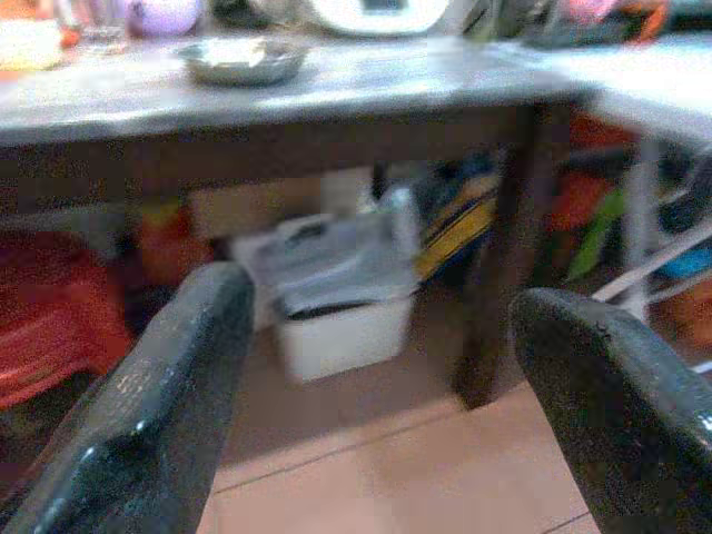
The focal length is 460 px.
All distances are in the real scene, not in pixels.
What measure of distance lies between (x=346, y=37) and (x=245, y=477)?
34.62 inches

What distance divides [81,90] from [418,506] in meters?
0.847

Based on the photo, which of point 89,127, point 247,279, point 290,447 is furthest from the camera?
point 290,447

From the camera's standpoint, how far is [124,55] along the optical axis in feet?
2.285

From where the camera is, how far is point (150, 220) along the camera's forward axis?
3.292ft

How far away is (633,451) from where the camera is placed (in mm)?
65

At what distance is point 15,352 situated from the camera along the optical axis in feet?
1.881

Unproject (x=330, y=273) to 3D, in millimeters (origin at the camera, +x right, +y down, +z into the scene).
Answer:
(-63, 15, 978)

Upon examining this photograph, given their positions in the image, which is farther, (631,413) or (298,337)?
(298,337)

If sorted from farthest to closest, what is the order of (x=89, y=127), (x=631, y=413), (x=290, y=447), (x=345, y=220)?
1. (x=345, y=220)
2. (x=290, y=447)
3. (x=89, y=127)
4. (x=631, y=413)

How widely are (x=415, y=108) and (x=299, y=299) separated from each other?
0.515 m

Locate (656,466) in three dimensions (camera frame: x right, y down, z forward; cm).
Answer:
(4.0, 2.7, 6.1)

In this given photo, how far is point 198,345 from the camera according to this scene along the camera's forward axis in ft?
0.226

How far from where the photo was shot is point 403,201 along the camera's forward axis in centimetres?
119.6

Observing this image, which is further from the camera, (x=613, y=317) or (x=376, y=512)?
(x=376, y=512)

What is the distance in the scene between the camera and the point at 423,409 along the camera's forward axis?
1015 millimetres

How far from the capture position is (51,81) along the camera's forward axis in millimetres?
548

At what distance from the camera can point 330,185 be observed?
1113mm

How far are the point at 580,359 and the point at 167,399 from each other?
0.066 meters

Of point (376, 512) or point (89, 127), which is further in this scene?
point (376, 512)

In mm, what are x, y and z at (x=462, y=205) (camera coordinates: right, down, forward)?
(234, -140, 1037)

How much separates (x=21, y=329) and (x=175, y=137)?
35.2 centimetres

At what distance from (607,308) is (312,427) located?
0.969m
